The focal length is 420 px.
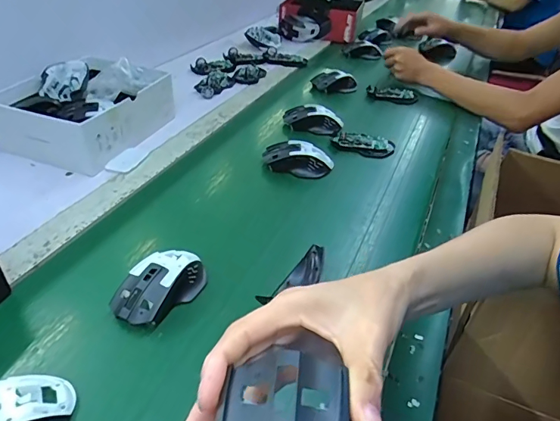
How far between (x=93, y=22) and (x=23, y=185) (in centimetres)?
124.3

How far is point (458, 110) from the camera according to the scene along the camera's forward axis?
0.89 m

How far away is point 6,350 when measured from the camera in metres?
0.45

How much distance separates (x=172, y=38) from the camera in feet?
5.84

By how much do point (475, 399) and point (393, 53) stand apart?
758mm

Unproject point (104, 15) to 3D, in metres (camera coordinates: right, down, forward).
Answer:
(-0.666, -0.741, 1.607)

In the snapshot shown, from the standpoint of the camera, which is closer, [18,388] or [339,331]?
[339,331]

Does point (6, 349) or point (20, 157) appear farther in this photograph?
point (20, 157)

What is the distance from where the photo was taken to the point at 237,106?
877 mm

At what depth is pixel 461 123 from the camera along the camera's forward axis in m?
0.84

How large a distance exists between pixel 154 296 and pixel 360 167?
1.365 ft

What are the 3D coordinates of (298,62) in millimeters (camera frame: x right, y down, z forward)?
(49, -390, 1114)

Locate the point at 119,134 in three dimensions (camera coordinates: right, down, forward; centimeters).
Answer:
(-25.8, -12.3, 68.1)

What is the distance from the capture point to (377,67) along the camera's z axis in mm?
1031

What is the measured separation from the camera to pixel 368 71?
1055mm

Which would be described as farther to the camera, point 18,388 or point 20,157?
point 20,157

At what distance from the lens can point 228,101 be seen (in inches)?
35.23

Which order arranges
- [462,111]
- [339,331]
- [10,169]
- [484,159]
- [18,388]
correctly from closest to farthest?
[339,331] < [18,388] < [10,169] < [462,111] < [484,159]

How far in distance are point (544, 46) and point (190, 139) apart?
102.3 cm

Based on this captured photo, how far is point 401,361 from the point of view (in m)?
0.42

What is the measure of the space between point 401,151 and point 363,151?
67 mm

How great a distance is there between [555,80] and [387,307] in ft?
2.49

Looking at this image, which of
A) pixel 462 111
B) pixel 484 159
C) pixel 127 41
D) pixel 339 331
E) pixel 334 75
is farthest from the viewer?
pixel 127 41
